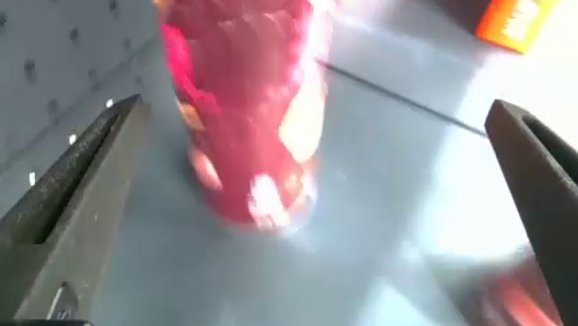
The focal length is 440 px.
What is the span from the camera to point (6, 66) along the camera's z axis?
0.546ft

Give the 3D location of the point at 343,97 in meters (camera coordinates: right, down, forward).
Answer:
(0.039, -0.047, 0.314)

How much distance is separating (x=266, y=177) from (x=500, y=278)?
4.76 inches

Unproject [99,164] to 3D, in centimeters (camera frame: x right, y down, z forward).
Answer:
(-4.0, 0.0, 9.2)

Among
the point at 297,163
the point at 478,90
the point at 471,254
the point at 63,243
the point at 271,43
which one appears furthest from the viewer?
the point at 478,90

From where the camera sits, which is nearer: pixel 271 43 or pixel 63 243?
pixel 63 243

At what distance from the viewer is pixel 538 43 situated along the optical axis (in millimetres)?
360

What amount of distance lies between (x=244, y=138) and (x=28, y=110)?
0.097m

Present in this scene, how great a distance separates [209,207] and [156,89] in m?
0.078

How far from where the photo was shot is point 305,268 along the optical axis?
0.233 m

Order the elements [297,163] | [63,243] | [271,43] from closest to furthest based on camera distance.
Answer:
[63,243] → [271,43] → [297,163]

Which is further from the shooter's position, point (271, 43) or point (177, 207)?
point (177, 207)

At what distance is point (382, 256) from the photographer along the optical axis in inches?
9.59

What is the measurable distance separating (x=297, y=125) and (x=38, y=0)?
111 millimetres

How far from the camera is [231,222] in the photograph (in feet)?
0.772

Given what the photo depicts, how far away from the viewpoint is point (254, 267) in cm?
23.1

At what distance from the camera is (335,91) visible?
31.7 centimetres

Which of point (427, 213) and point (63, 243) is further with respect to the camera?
point (427, 213)

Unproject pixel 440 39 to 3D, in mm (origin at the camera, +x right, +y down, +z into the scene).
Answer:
(122, -100, 353)

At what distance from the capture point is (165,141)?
267 millimetres

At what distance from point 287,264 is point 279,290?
0.014 meters

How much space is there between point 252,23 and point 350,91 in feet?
0.660

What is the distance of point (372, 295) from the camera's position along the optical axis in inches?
9.03
